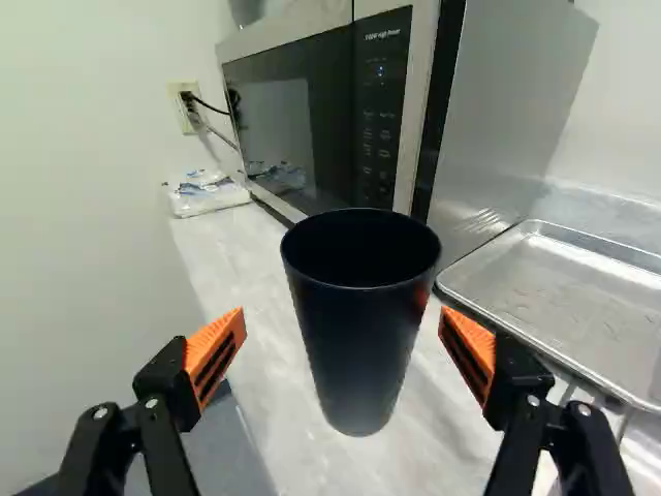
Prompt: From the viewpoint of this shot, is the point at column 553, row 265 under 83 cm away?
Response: Yes

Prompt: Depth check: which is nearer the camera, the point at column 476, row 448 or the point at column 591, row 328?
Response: The point at column 476, row 448

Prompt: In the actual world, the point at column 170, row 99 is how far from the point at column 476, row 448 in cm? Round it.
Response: 81 cm

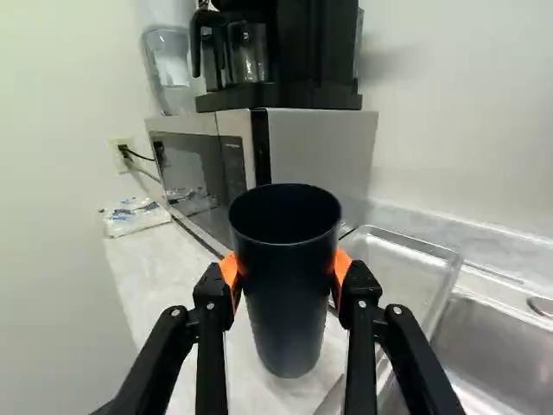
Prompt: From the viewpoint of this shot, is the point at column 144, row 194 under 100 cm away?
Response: Yes

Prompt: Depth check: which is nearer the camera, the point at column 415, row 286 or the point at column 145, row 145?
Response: The point at column 415, row 286

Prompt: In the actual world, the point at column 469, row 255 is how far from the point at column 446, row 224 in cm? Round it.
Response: 8 cm

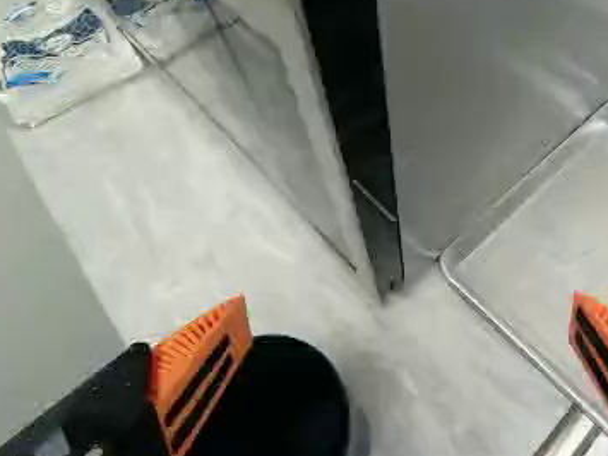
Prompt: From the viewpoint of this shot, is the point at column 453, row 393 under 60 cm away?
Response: Yes

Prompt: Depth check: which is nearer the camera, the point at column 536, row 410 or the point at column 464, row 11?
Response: The point at column 464, row 11

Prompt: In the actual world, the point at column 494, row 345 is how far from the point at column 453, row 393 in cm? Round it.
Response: 6 cm

